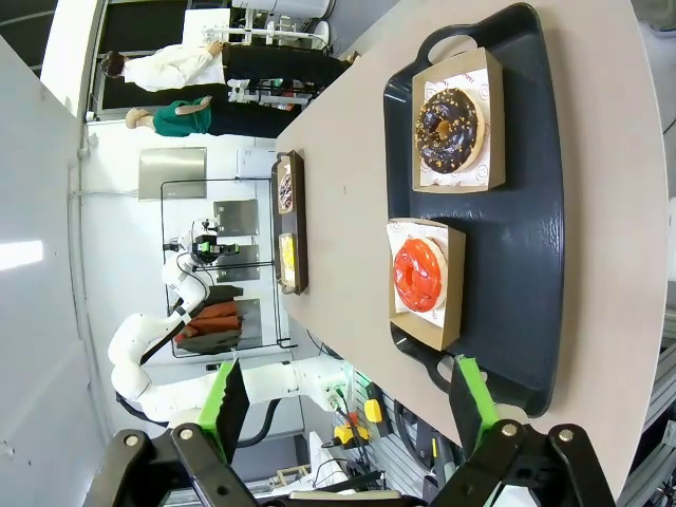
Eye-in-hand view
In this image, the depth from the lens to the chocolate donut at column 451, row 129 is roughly 0.38 meters.
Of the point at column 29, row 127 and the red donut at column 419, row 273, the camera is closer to the red donut at column 419, row 273.
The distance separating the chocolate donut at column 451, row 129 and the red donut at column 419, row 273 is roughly 0.17 meters.
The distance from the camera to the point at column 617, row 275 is 0.25 meters.
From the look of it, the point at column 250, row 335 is 4.46 meters from the camera.
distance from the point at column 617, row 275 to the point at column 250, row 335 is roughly 4.49 meters
